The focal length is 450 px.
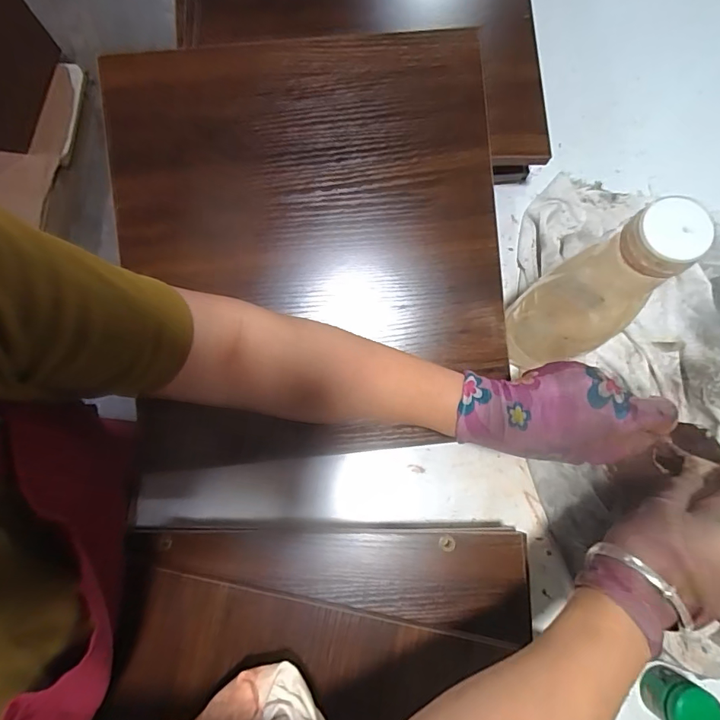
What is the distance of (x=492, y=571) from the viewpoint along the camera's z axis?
0.352 meters

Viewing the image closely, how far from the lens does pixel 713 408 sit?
40.4 cm

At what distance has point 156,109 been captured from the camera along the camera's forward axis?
414mm

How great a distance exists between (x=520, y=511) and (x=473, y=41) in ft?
1.451

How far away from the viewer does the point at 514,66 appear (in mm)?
462

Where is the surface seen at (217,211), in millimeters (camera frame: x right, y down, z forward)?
(-132, -137, 416)

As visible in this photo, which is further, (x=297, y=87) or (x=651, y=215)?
(x=297, y=87)

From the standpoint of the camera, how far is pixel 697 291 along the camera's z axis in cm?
45.0

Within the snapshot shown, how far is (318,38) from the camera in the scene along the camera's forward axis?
16.43 inches

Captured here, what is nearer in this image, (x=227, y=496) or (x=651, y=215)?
(x=651, y=215)

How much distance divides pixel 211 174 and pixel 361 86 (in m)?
0.162

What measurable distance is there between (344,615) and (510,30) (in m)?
0.578

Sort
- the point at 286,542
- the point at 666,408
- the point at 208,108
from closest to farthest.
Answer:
the point at 666,408, the point at 286,542, the point at 208,108

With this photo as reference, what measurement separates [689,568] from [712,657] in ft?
0.591

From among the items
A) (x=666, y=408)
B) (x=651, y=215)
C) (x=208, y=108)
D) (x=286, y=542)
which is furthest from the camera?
(x=208, y=108)

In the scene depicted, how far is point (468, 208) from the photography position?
1.352ft

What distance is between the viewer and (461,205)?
41.3 centimetres

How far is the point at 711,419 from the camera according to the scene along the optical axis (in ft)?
1.336

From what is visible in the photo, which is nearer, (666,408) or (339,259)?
(666,408)

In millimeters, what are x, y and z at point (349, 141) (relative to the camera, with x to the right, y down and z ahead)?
(-10, -203, 417)

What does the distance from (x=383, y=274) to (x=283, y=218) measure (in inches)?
4.18

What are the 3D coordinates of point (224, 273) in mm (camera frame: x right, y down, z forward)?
(-129, -82, 428)

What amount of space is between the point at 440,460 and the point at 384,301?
16.3cm
